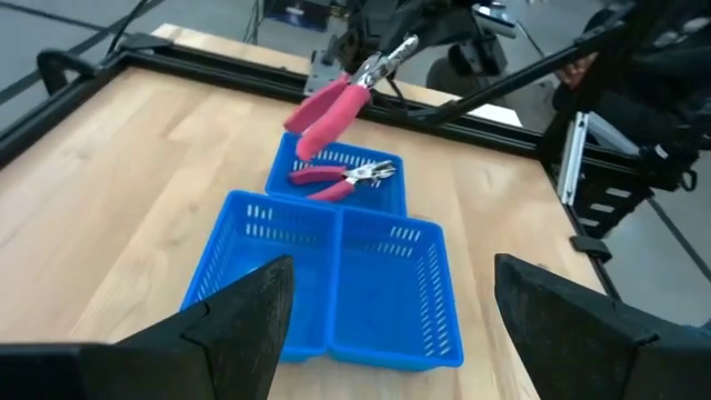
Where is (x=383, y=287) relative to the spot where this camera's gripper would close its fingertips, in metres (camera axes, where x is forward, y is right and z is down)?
(0.272, 0.017, 0.070)

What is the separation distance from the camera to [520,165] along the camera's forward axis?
62.4 cm

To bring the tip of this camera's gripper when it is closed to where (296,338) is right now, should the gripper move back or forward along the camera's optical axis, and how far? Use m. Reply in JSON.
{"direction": "forward", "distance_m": 0.214}

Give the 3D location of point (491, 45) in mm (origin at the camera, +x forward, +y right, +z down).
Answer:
(336, 125, -149)

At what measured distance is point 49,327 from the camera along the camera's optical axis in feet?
0.931

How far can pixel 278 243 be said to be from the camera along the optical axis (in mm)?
389

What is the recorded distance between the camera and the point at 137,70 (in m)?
0.559

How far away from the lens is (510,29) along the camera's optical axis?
96.8 cm

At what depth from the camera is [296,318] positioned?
1.103 feet

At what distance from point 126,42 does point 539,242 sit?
696mm

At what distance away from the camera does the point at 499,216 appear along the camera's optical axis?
51.4cm

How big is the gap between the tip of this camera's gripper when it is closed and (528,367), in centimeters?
4.4

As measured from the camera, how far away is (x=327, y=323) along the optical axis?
0.280 metres

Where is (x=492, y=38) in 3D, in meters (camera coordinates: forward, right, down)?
(0.333, 0.125, -0.154)

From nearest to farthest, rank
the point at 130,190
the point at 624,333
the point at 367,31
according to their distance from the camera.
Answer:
1. the point at 624,333
2. the point at 130,190
3. the point at 367,31

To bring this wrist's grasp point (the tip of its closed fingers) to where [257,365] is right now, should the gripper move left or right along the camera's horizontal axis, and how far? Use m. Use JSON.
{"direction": "left", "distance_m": 0.032}

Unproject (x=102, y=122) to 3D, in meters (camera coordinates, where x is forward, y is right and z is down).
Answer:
(0.461, -0.331, -0.104)

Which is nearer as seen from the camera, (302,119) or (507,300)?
(507,300)

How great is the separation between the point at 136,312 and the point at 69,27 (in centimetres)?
272.1

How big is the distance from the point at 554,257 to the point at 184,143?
0.514 metres

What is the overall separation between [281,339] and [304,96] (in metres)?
0.539

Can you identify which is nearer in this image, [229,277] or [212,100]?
[229,277]

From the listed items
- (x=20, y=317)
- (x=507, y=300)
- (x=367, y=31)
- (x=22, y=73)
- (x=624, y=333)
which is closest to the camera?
(x=624, y=333)

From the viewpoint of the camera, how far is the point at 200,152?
1.527ft

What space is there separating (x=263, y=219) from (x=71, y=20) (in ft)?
9.267

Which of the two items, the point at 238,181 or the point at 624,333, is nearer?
the point at 624,333

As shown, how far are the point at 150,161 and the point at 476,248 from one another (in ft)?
1.367
